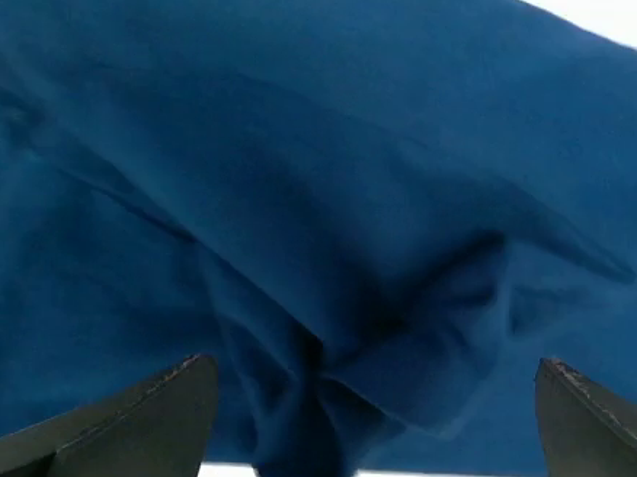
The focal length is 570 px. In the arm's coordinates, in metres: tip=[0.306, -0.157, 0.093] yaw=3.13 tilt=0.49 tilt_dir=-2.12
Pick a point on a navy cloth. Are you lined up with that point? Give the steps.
Navy cloth: pixel (351, 175)
Where the gripper would land: (336, 283)
Gap right in the picture ≈ 0.006 m
Gap up in the picture ≈ 0.038 m
Picture right, in the arm's axes = (cos(yaw), sin(yaw)) = (cos(3.13), sin(3.13)) = (-1.000, 0.012)
Picture up, in the arm's axes = (-sin(yaw), cos(yaw)) = (-0.012, -1.000)
Move = gap right * picture right + gap up * picture up = 0.006 * (-1.000, 0.012) + 0.038 * (-0.012, -1.000) = (-0.006, -0.038) m
New position = tip + move = (0.306, -0.157) + (-0.006, -0.038) = (0.300, -0.195) m
Length of the move = sqrt((-0.006)^2 + (-0.038)^2) = 0.038 m
Lined up (within 0.02 m)? 0.038 >= 0.02, so no
